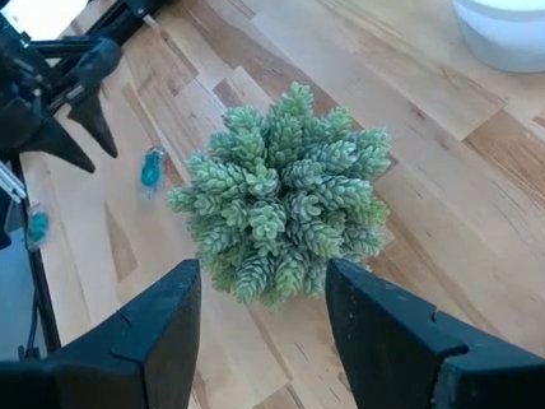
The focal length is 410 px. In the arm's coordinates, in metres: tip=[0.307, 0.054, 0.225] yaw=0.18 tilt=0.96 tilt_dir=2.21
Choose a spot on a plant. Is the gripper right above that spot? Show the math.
Plant: at (287, 212)
Spot straight below the gripper: (425, 359)
Offset right in the picture ≈ -0.045 m
Offset up in the picture ≈ 0.076 m
Picture right, in the arm's axes = (cos(yaw), sin(yaw)) = (cos(0.18), sin(0.18)) = (0.984, 0.179)
Picture up, in the arm's axes = (-sin(yaw), cos(yaw)) = (-0.179, 0.984)
Move = offset right * picture right + offset up * picture up = -0.045 * (0.984, 0.179) + 0.076 * (-0.179, 0.984) = (-0.058, 0.067) m
New position = tip + move = (0.307, 0.054) + (-0.058, 0.067) = (0.249, 0.121) m
Length of the move = sqrt((-0.058)^2 + 0.067^2) = 0.089 m
Lined up (within 0.02 m)? 0.089 >= 0.02, so no
